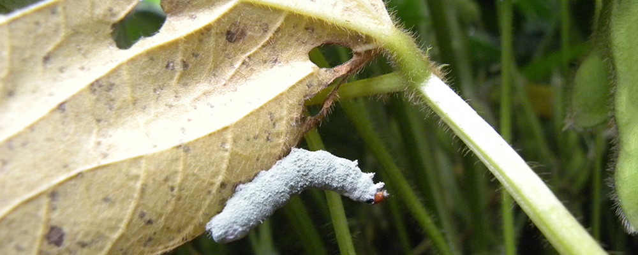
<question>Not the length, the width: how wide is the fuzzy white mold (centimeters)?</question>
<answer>0.5 cm</answer>
